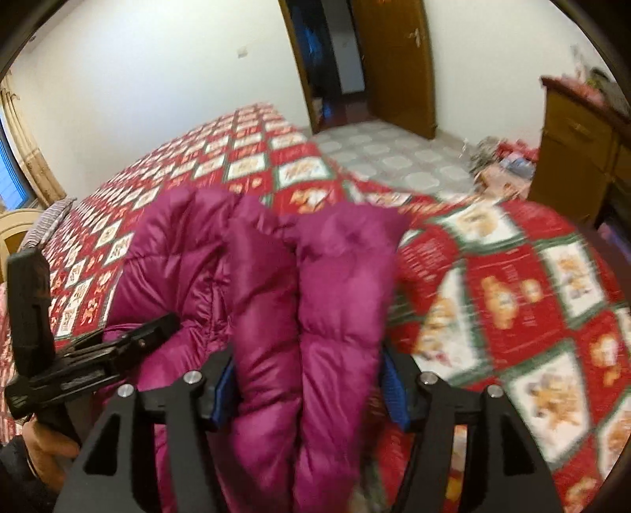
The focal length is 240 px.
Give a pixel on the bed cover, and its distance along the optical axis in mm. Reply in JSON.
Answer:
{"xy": [512, 296], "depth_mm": 152}

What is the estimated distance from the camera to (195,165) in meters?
0.571

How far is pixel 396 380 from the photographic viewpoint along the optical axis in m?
0.078

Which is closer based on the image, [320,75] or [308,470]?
[308,470]

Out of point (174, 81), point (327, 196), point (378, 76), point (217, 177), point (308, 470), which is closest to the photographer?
point (308, 470)

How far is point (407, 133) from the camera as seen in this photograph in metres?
1.981

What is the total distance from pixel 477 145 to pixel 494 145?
0.636ft

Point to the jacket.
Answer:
(315, 296)

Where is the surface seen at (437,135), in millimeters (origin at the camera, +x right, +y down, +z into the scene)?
(1174, -1241, 1757)

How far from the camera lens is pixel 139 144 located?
5.485 ft

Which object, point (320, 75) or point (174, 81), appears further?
point (320, 75)

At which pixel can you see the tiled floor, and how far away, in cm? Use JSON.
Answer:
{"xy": [394, 158], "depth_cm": 165.7}

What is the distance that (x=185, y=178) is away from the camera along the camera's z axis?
52.6cm

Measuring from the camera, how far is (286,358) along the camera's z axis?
95 millimetres

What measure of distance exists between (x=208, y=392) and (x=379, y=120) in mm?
3091

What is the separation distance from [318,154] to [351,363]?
426mm

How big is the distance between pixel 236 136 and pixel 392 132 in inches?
79.00

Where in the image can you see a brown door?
[394, 59]

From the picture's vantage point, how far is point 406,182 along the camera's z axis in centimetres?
140.7

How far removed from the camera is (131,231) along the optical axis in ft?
1.378

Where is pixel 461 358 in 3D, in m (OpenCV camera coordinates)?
(0.106, 0.062, 0.138)
